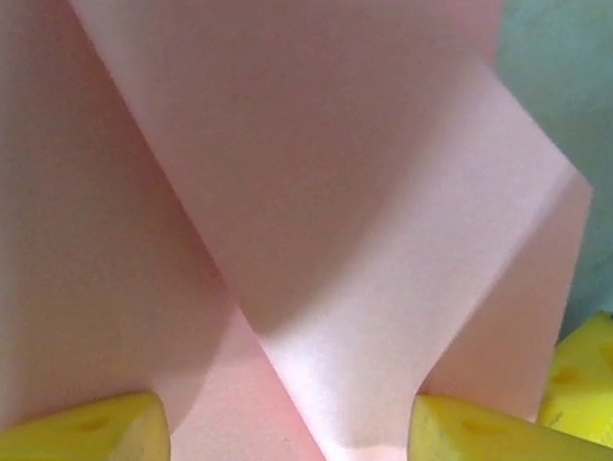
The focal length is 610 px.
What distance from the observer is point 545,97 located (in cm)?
11.9

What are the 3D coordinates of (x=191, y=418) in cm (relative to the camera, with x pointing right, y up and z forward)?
(-1.8, -3.0, 9.9)

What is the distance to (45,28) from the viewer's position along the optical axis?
0.067 meters

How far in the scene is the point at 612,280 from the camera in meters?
0.157

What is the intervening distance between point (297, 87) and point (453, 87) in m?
0.025

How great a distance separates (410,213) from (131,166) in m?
0.041

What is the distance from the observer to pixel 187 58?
0.241ft

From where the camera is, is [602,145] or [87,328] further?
[602,145]

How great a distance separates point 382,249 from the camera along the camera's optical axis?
0.301 ft

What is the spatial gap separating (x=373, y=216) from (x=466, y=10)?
0.040m

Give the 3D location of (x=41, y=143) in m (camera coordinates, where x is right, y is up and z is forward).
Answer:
(-0.032, 0.010, 0.071)

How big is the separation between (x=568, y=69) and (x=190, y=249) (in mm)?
83

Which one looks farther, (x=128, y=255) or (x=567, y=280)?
(x=567, y=280)

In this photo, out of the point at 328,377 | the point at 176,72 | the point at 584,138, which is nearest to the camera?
the point at 176,72

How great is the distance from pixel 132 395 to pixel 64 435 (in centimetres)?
1.4

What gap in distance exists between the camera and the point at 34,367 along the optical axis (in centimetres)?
8.1

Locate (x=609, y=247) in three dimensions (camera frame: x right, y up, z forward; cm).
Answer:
(7.3, -0.4, 15.1)

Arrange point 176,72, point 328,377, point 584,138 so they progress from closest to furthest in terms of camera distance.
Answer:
1. point 176,72
2. point 328,377
3. point 584,138

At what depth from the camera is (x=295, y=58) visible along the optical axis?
7.9cm

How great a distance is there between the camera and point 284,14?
77 millimetres

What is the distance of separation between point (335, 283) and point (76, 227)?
3.8 cm

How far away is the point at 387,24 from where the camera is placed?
83 mm

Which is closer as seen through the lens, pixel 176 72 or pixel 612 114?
pixel 176 72
